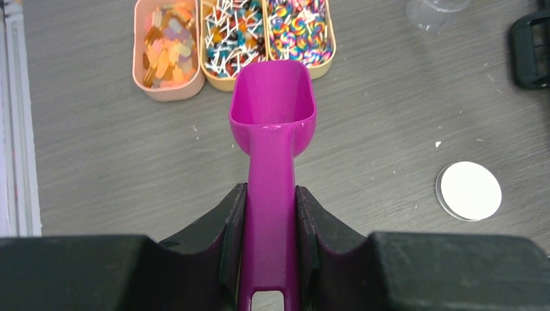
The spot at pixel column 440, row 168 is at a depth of 0.407 m.
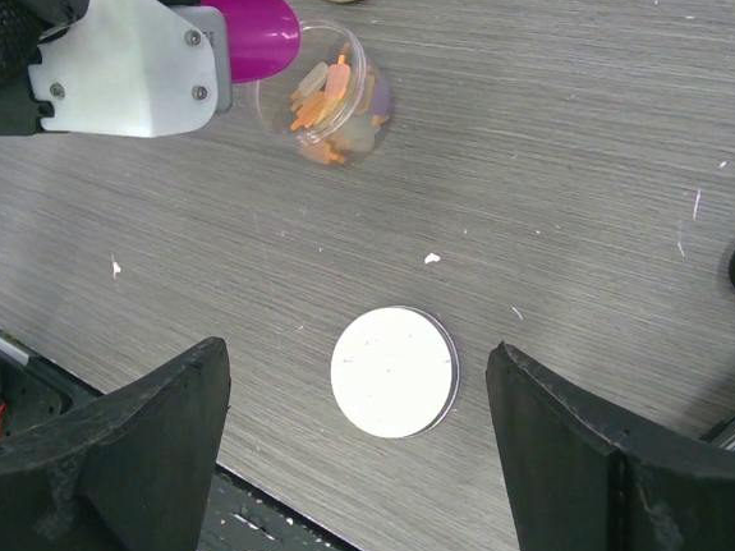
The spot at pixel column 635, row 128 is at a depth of 0.322 m.
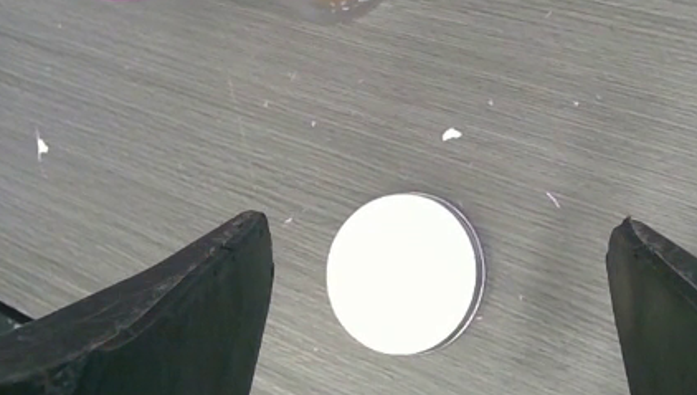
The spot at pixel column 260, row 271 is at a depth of 0.146 m.
